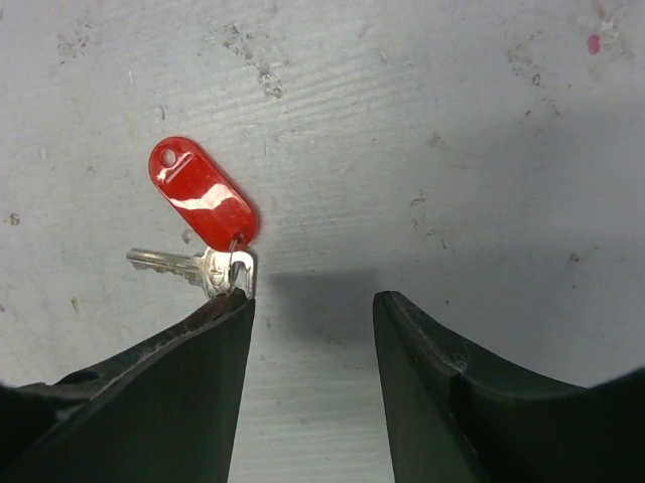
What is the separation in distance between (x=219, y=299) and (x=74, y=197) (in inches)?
3.53

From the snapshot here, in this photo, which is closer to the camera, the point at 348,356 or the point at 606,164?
the point at 606,164

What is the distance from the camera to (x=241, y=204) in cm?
15.7

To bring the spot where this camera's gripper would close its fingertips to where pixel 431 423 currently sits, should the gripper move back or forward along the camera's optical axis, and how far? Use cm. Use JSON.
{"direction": "back", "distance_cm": 7.3}

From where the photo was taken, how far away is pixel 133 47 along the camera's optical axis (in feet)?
0.506

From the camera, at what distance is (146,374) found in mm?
72

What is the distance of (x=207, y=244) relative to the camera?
16.7 cm

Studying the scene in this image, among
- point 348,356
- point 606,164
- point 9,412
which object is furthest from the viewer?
point 348,356

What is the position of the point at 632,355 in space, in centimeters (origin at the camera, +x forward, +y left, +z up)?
(14.9, -10.6, -3.9)

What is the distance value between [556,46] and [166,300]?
16.3 centimetres

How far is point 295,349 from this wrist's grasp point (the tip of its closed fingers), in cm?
3.3

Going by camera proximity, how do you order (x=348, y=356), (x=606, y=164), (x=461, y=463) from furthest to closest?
(x=348, y=356) > (x=606, y=164) > (x=461, y=463)

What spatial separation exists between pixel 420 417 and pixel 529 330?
87 millimetres

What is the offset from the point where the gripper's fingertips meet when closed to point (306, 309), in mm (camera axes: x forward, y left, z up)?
(16, 2, -8)

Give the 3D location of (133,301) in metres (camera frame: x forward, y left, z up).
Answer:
(0.178, 0.077, -0.025)

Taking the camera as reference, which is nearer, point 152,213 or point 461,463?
point 461,463

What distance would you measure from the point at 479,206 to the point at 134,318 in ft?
0.463

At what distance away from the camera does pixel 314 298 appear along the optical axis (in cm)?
16.4

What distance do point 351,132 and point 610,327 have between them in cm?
11.0

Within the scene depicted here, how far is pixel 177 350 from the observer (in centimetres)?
8.7

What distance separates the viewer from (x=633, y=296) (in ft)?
0.473

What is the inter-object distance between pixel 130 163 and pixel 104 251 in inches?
1.50

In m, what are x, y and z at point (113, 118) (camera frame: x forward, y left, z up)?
(0.162, 0.078, 0.046)

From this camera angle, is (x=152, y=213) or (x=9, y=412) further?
(x=152, y=213)

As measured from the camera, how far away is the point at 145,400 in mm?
63

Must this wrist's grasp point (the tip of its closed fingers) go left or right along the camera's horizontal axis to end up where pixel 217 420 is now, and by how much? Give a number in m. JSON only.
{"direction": "left", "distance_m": 0.021}

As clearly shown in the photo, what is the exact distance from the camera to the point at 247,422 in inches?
7.16
